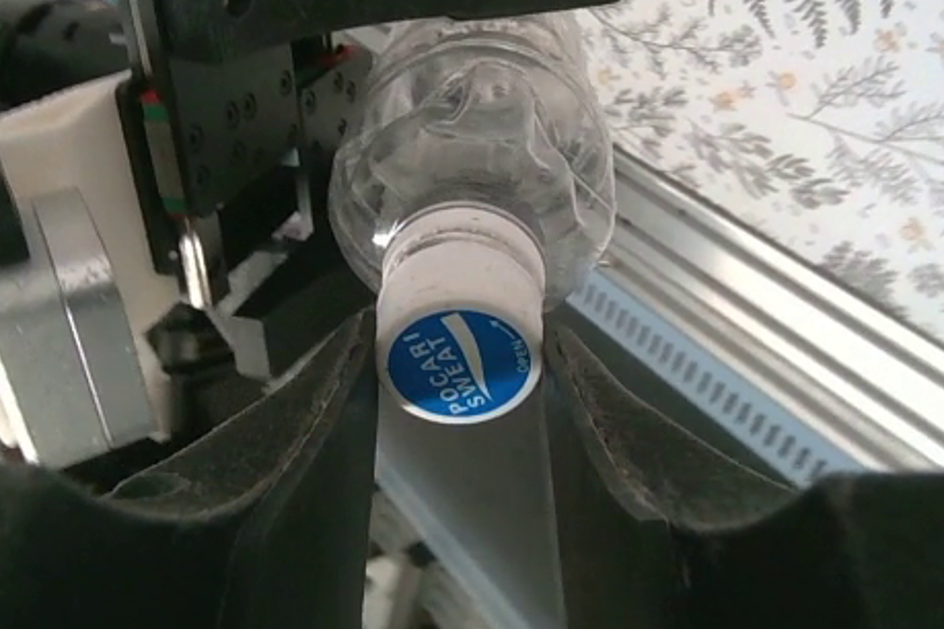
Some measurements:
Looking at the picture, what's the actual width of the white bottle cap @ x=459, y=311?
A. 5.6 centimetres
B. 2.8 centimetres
B
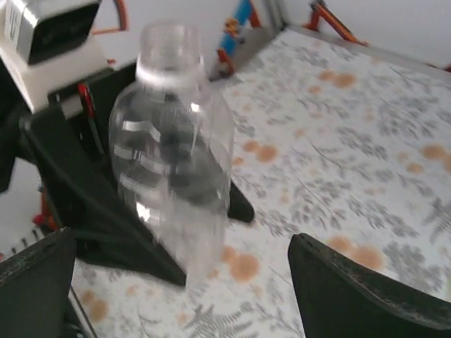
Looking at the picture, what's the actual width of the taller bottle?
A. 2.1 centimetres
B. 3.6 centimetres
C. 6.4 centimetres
C
